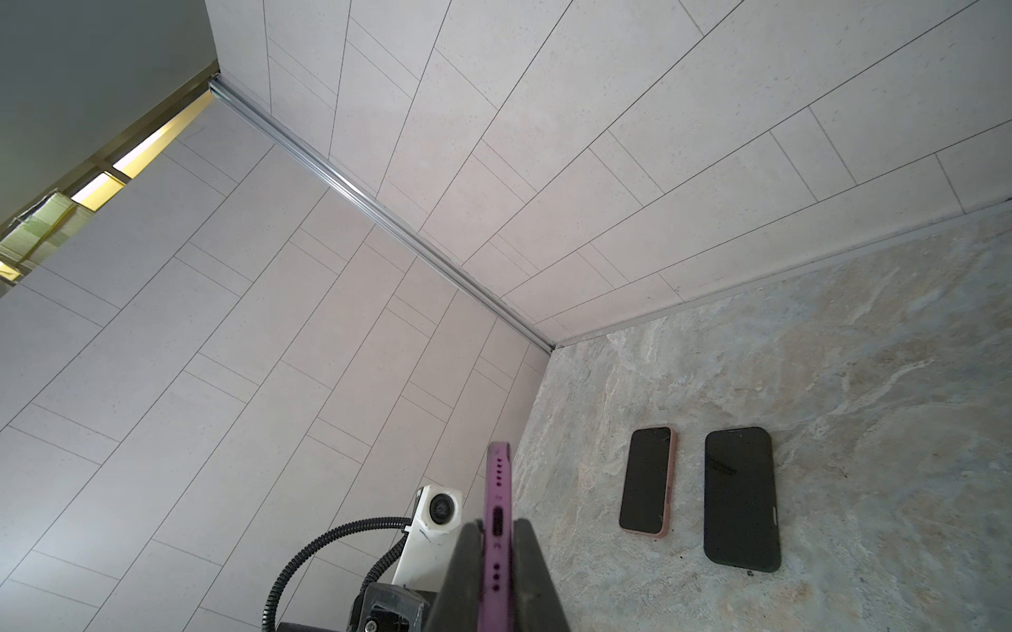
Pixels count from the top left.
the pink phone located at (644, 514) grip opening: 6.8 centimetres.
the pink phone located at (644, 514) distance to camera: 49.2 centimetres.
